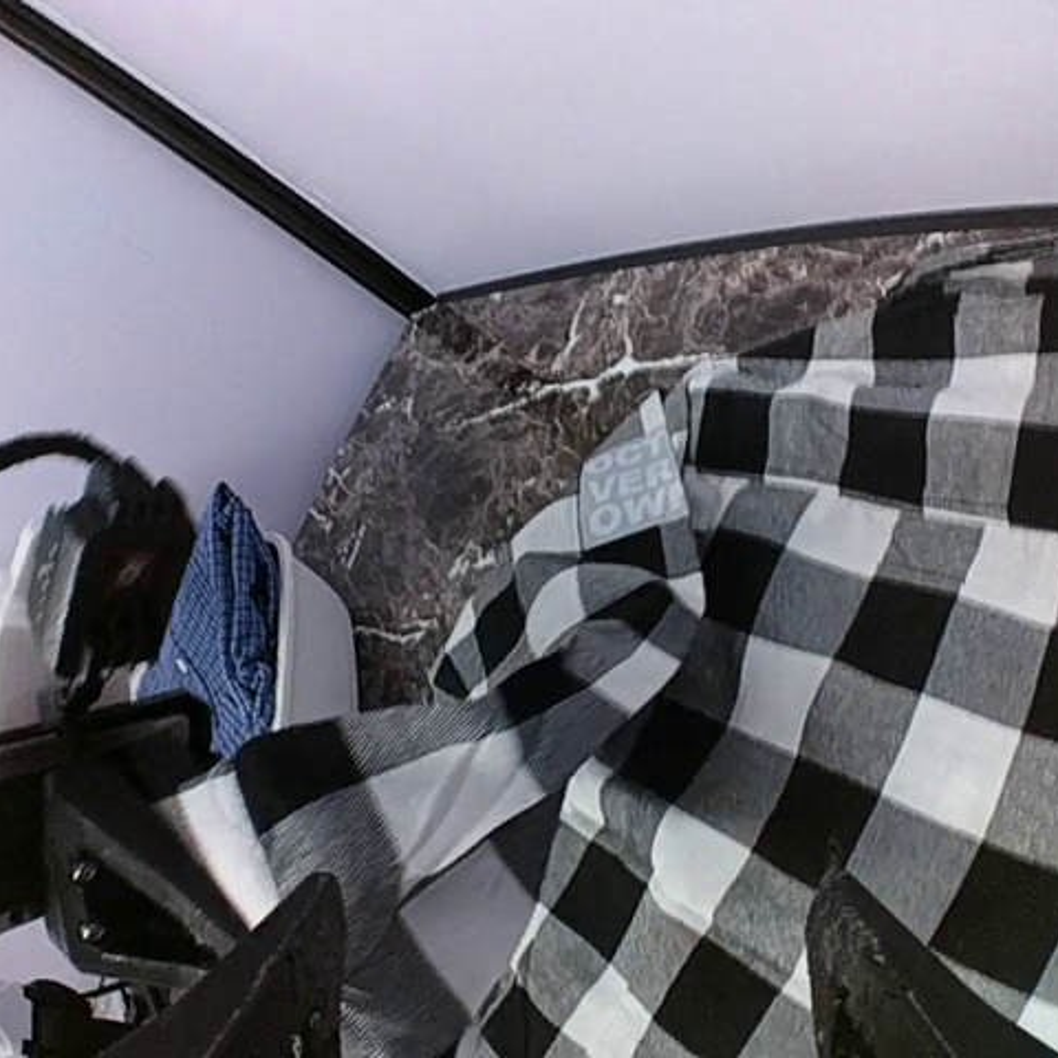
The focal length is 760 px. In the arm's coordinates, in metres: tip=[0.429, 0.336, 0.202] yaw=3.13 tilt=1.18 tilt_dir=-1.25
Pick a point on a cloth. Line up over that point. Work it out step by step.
Cloth: at (920, 600)
Where the gripper would land: (924, 934)
Offset right in the image ≈ 0.022 m
Offset up in the image ≈ 0.123 m
Image right, in the arm's axes = (cos(yaw), sin(yaw)) = (cos(3.13), sin(3.13)) = (-1.000, 0.012)
Image up, in the arm's axes = (-sin(yaw), cos(yaw)) = (-0.012, -1.000)
Move = offset right * image right + offset up * image up = 0.022 * (-1.000, 0.012) + 0.123 * (-0.012, -1.000) = (-0.023, -0.123) m
Goal = tip + move = (0.429, 0.336) + (-0.023, -0.123) = (0.406, 0.213) m
Distance to move = sqrt((-0.023)^2 + (-0.123)^2) = 0.125 m
Lined up already (within 0.02 m)? 0.125 >= 0.02, so no
